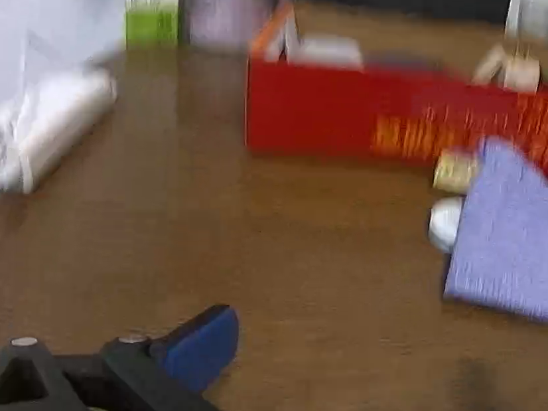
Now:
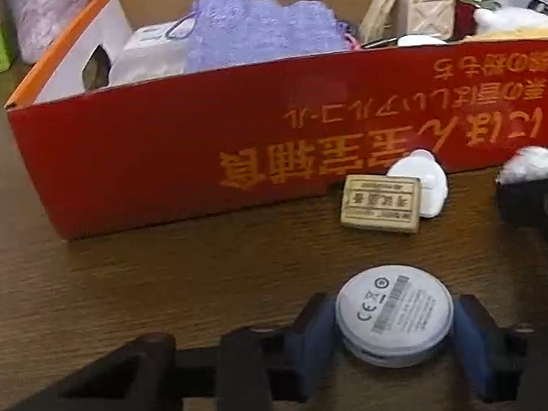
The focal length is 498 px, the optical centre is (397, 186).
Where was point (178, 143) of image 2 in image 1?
[354, 108]
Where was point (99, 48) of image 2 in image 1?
[283, 42]
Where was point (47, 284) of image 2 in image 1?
[234, 172]
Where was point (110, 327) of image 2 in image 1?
[282, 201]
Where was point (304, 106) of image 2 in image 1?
[435, 107]
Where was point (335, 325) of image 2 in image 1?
[432, 219]
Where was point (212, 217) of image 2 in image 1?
[356, 164]
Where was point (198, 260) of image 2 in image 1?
[345, 182]
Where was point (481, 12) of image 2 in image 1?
out of view
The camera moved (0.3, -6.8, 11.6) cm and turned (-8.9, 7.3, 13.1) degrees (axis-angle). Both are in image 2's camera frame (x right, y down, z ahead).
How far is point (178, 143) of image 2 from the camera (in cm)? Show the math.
Same point in image 1: (354, 108)
Lens distortion: too large to triangulate
Depth ≈ 18.0 cm
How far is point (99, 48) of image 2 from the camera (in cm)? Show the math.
Same point in image 1: (283, 42)
Lens distortion: too large to triangulate
Depth ≈ 26.0 cm
